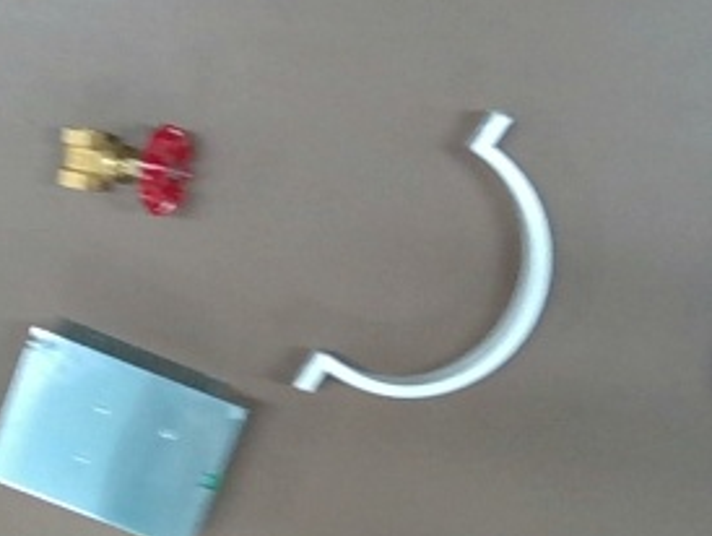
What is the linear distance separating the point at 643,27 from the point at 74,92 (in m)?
0.335

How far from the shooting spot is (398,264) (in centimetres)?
61.4

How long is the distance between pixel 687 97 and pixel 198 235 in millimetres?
300

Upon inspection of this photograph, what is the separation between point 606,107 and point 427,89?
10.6 cm

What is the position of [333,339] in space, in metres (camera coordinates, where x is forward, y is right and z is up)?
(0.620, -0.015, -0.044)

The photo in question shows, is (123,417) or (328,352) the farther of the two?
(328,352)

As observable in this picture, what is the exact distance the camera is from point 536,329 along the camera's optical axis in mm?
627

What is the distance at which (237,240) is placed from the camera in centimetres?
60.5

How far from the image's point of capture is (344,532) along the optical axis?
25.27 inches

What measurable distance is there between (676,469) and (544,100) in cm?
24.6

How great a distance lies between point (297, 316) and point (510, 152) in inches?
6.32

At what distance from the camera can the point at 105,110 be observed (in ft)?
1.921

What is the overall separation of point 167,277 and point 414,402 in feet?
0.558

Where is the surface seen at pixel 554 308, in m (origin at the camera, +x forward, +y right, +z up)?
(0.625, 0.119, -0.024)

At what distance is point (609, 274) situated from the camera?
2.047 feet

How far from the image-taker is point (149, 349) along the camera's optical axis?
612mm

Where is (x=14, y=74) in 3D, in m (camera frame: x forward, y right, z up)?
(0.578, -0.202, 0.115)

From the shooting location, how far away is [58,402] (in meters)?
0.577

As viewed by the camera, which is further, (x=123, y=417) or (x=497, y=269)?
(x=497, y=269)

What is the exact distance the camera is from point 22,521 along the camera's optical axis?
2.055 ft
